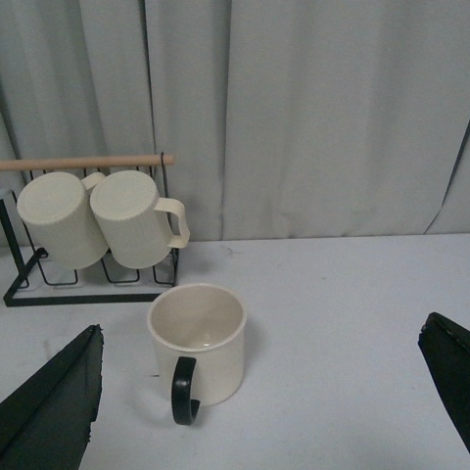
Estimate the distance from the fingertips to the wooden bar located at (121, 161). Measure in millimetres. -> 418 mm, roughly.
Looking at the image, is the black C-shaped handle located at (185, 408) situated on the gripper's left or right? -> Left, no doubt.
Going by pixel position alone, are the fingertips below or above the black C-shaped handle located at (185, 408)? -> In the picture, the fingertips are above the black C-shaped handle located at (185, 408).
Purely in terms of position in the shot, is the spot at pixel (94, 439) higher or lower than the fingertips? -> In the shot, the spot at pixel (94, 439) appears lower than the fingertips.
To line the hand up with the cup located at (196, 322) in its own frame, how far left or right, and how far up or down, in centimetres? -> To line the gripper up with the cup located at (196, 322) in its own frame, it should move 2.9 cm to the left and 22.3 cm down.
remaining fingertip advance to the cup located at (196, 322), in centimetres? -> 24.8 cm more.
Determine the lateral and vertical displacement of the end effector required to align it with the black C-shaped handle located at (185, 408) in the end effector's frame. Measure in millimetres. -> The in-plane displacement from the gripper axis to the black C-shaped handle located at (185, 408) amounts to 33 mm to the left and 211 mm down.
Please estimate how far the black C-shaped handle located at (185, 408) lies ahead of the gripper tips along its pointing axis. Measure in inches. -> The black C-shaped handle located at (185, 408) is 5.2 in ahead.
